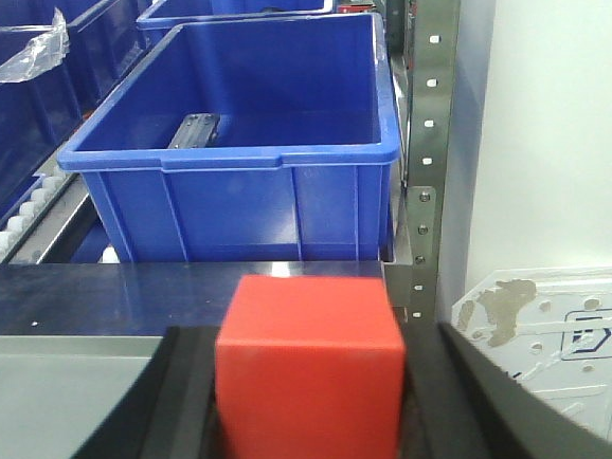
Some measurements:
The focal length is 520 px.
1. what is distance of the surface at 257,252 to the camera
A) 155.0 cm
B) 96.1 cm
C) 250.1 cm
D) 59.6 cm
D)
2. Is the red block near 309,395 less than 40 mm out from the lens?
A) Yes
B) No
B)
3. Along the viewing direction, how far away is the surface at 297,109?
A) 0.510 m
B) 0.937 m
B)
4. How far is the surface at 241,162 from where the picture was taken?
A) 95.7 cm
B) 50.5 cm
B)
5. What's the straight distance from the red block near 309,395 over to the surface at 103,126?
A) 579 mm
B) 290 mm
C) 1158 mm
A)
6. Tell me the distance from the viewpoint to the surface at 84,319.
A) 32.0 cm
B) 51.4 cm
B)
